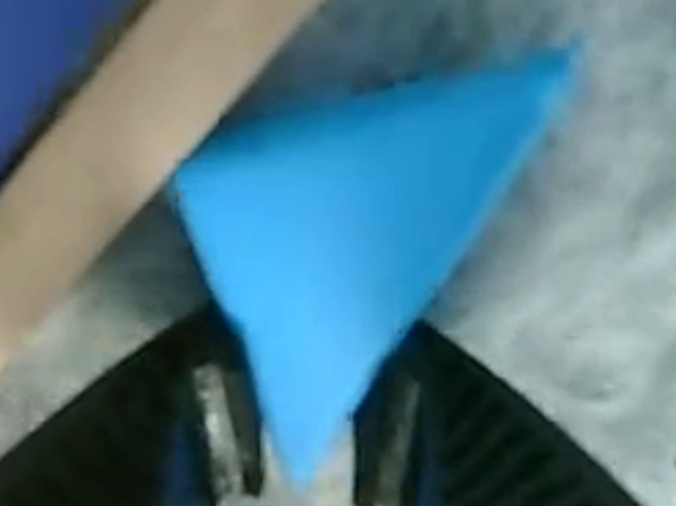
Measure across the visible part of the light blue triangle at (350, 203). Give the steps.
True span ~ 2.2 cm
Opposite edges: (236, 125), (450, 272)
Apparent span = sqrt((450 - 236)**2 + (272 - 125)**2) = 260 px
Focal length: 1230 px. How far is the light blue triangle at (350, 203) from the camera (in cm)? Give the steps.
Depth = focal length * true span / apparent span = 1230 * 2.2 / 260 = 10.4 cm
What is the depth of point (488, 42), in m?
0.10
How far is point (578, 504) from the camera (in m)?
0.10
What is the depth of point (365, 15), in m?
0.10
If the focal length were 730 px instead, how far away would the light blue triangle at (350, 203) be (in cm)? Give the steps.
Depth = focal length * true span / apparent span = 730 * 2.2 / 260 = 6.2 cm
